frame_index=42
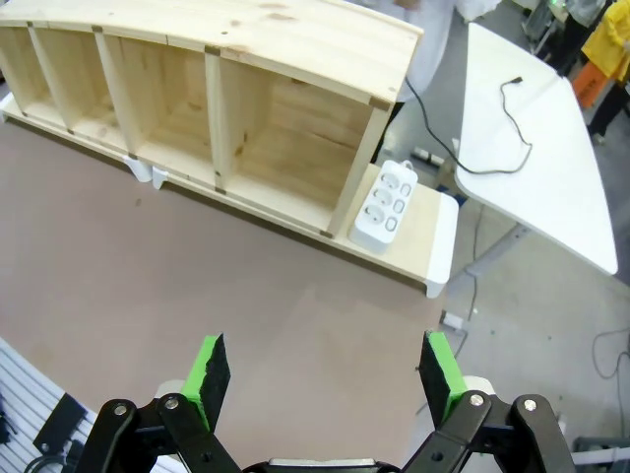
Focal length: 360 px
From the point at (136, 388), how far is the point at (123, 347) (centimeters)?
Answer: 7
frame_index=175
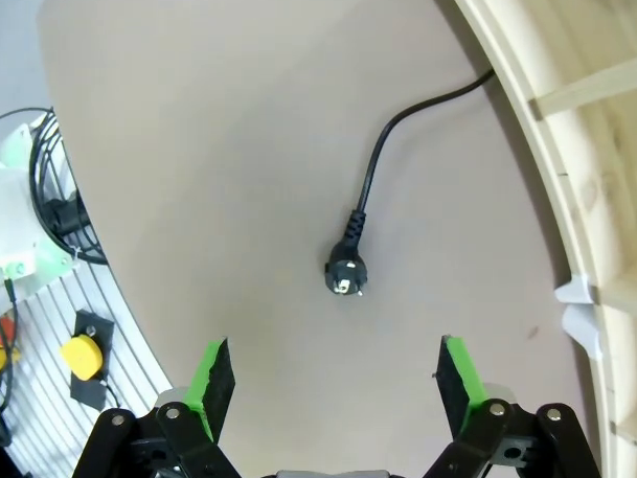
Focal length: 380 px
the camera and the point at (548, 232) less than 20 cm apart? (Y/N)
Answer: N
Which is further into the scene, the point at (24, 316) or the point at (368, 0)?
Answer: point at (24, 316)
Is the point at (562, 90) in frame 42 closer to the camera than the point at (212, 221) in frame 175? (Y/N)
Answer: N
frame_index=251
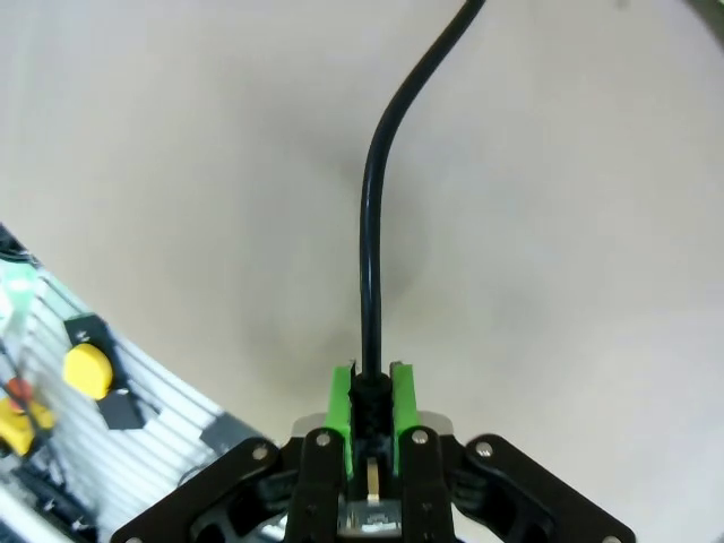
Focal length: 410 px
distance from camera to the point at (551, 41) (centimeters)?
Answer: 18
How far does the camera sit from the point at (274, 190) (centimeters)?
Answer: 21
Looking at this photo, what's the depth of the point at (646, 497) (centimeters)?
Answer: 27
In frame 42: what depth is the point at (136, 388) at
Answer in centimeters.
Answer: 46
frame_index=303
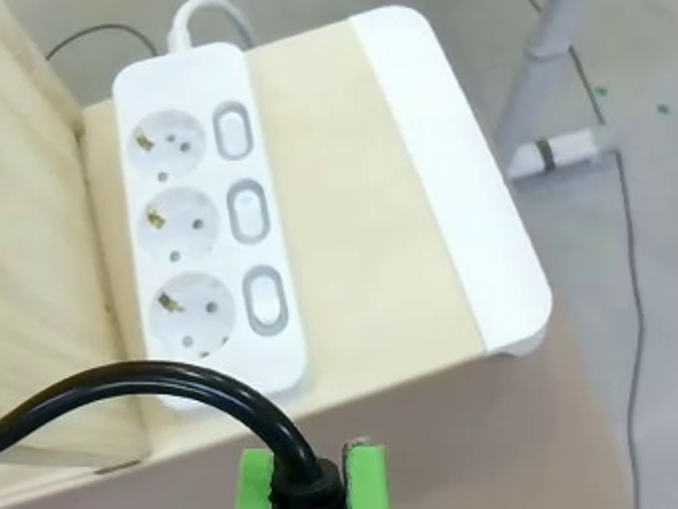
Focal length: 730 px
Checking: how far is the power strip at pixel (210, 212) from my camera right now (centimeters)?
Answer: 32
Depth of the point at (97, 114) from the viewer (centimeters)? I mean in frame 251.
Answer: 19
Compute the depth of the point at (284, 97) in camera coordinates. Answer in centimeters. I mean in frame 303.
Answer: 38
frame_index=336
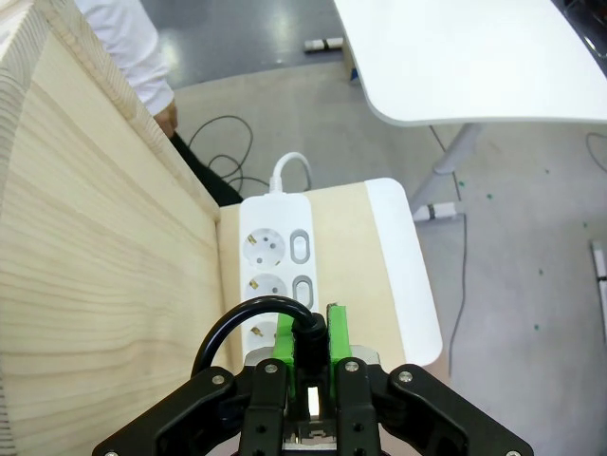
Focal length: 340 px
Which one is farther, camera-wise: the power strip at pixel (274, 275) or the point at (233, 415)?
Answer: power strip at pixel (274, 275)
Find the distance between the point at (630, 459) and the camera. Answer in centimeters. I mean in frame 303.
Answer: 124
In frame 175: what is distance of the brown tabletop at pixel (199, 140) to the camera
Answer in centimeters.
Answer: 32
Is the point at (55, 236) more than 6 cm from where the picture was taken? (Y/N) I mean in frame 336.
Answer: Y
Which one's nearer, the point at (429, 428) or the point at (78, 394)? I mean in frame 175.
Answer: point at (429, 428)
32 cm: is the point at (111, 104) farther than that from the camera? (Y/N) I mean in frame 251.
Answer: N
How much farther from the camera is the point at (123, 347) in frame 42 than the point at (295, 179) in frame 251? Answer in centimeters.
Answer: 28
